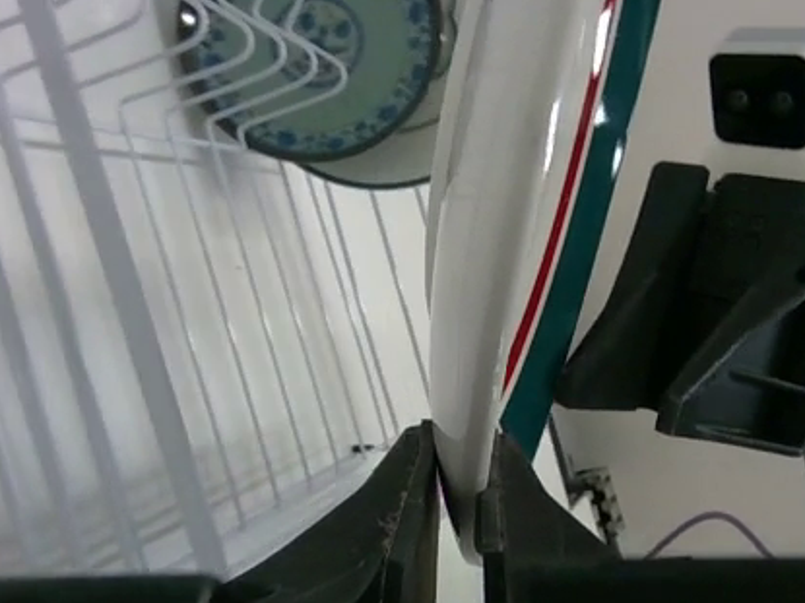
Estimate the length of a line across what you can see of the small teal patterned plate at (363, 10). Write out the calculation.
Actual size ≈ 14.8 cm
Opposite edges: (177, 28), (441, 28)
Size in the image = 441 - 177 = 264 px
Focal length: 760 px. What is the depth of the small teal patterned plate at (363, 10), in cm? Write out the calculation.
Distance from the camera = focal length · actual size / size in the image = 760 · 14.8 / 264 = 42.6 cm
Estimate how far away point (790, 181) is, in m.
0.293
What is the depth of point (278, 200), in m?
0.492
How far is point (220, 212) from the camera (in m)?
0.434
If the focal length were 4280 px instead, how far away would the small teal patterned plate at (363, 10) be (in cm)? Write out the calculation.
Distance from the camera = focal length · actual size / size in the image = 4280 · 14.8 / 264 = 239.9 cm
